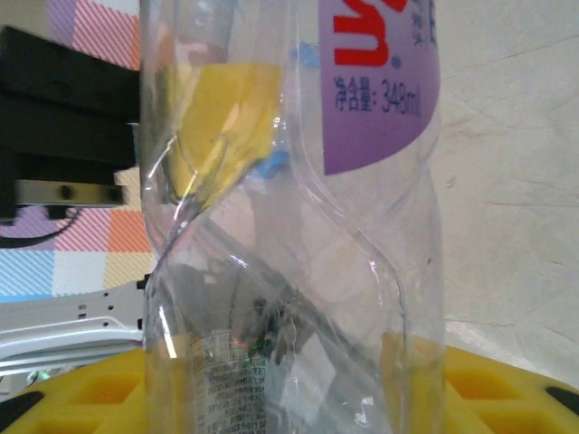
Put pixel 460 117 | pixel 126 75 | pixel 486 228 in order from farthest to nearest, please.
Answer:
1. pixel 460 117
2. pixel 486 228
3. pixel 126 75

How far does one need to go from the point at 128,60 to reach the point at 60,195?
58.7 cm

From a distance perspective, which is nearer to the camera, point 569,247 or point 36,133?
point 36,133

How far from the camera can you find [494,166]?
0.784 ft

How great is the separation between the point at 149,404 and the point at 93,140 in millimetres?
120

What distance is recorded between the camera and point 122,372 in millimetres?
70

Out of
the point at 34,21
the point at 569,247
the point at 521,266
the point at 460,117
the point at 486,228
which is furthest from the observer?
the point at 34,21

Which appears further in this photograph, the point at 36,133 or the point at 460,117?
the point at 460,117

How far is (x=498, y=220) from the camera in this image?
235 mm

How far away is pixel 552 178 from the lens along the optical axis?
210mm

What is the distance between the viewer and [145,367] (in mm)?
72

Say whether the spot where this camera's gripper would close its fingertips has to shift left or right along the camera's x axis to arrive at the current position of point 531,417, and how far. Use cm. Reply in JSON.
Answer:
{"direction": "right", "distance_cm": 3.8}

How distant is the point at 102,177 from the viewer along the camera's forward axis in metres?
0.158

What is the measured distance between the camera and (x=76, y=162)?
0.482 feet

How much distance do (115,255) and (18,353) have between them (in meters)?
0.315

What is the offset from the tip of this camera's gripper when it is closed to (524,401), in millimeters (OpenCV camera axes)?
(38, -5, -35)

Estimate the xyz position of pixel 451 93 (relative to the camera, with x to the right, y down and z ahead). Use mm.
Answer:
(127, -95, 270)

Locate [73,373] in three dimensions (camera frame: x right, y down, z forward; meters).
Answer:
(-0.042, 0.031, 0.070)

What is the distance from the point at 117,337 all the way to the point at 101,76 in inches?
13.82

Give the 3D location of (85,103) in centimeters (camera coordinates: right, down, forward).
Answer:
(-8.0, -4.6, 14.1)

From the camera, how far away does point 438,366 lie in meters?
0.072

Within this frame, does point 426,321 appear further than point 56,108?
Yes

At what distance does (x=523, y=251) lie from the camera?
0.220 meters

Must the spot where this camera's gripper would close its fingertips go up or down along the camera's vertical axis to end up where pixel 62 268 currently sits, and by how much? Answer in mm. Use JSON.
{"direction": "down", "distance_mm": 58}

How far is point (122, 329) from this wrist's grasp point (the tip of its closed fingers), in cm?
37.7

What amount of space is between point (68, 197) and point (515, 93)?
10.43 inches

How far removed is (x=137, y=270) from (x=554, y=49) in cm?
73.1
